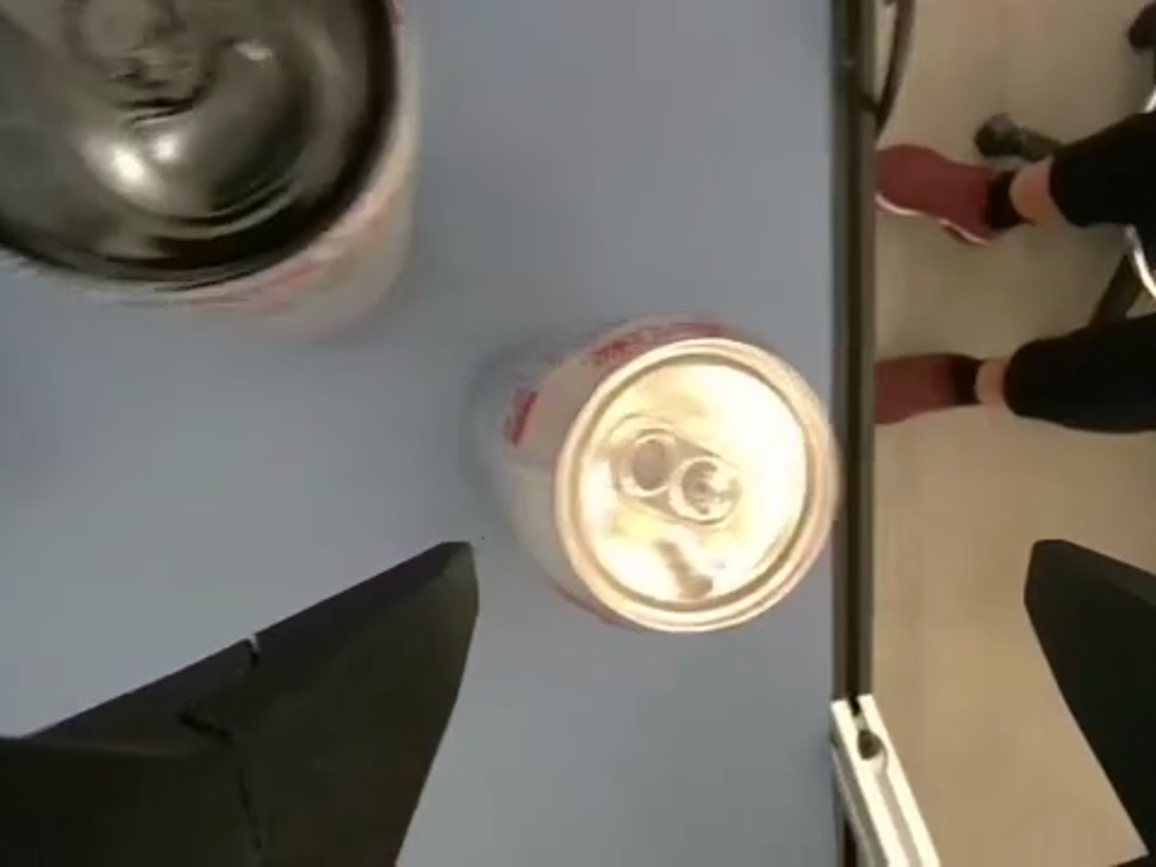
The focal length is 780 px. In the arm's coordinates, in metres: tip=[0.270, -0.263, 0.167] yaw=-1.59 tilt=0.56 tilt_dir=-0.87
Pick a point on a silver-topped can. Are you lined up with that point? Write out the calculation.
Silver-topped can: at (687, 482)
Spot straight below the gripper: (650, 547)
Gap right in the image ≈ 0.007 m
Gap up in the image ≈ 0.011 m
Image right, in the arm's axes = (cos(yaw), sin(yaw)) = (cos(-1.59), sin(-1.59)) = (-0.019, -1.000)
Image up, in the arm's axes = (-sin(yaw), cos(yaw)) = (1.000, -0.019)
Move = gap right × image right + gap up × image up = 0.007 × (-0.019, -1.000) + 0.011 × (1.000, -0.019) = (0.011, -0.007) m
Goal = tip + move = (0.270, -0.263) + (0.011, -0.007) = (0.281, -0.270) m
Length of the move = √(0.011² + (-0.007)²) = 0.013 m
Lined up (within 0.02 m)? 0.013 < 0.02, so yes
